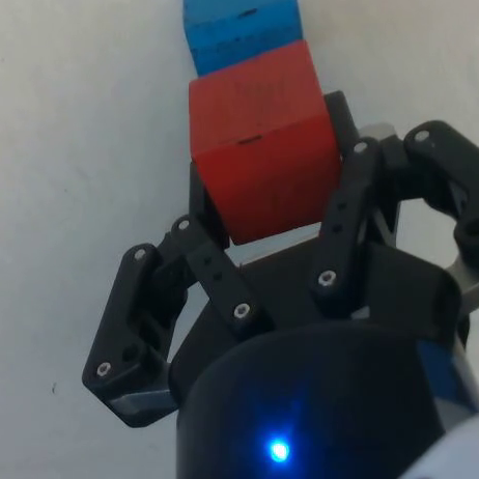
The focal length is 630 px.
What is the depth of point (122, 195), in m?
0.40
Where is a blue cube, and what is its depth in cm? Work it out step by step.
Position in the image: (237, 24)
Edges: (184, 31), (297, 8)
Apparent size = √((297 - 184)² + (31 - 8)²) = 115 px
Actual size ≈ 4.9 cm
Depth = focal length × actual size / apparent size = 630 × 4.9 / 115 = 26.8 cm
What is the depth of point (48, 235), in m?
0.42
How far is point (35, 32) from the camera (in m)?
0.33
